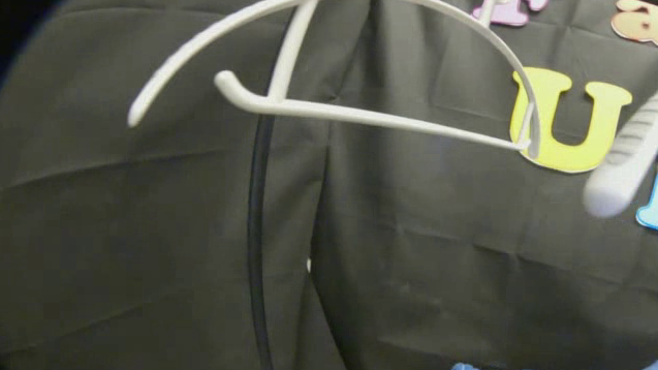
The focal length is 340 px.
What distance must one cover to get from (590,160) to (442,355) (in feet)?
2.57

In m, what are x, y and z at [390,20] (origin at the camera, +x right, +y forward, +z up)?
(0.149, 1.007, 0.650)

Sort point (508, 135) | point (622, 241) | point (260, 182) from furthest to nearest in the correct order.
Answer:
point (508, 135) > point (622, 241) > point (260, 182)

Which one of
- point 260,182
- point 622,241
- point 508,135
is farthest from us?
point 508,135

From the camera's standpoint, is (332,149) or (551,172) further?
(332,149)

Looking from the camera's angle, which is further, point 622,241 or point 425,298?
point 425,298

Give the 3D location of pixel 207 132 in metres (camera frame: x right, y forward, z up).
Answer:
(-0.327, 0.811, 0.157)

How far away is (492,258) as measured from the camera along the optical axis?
2.518ft

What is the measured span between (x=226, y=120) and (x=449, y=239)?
0.71 m

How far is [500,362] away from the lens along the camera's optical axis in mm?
720

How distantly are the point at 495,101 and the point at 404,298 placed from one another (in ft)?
2.33

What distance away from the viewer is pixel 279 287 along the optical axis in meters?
0.96

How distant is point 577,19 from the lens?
736mm

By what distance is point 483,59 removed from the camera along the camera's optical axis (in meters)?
0.87

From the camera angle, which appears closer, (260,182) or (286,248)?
(260,182)

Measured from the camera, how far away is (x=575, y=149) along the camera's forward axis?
27.43 inches

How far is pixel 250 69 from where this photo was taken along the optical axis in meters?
0.86

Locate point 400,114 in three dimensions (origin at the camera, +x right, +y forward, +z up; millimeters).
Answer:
(202, 966, 245)

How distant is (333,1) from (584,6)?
2.774 feet

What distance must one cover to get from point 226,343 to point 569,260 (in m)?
1.01

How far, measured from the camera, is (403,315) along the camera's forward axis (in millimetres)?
895

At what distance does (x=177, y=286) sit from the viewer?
30.42 inches

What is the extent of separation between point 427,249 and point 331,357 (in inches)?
22.39
